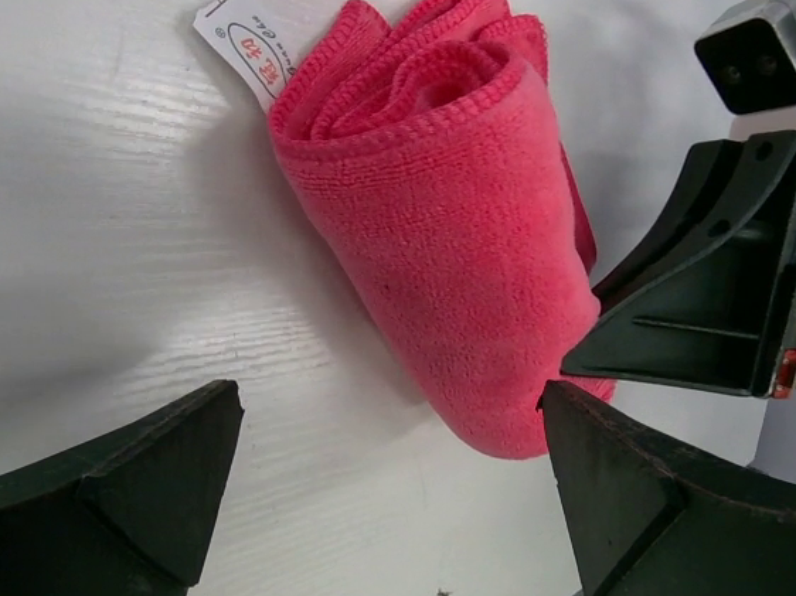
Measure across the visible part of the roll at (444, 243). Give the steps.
Real span ~ 15.9 cm
Opposite edges: (395, 27), (494, 456)
Span in the image = sqrt((494 - 395)**2 + (456 - 27)**2) = 440 px
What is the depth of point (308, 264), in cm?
19.3
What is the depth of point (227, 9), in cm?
15.5
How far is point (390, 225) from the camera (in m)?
0.153
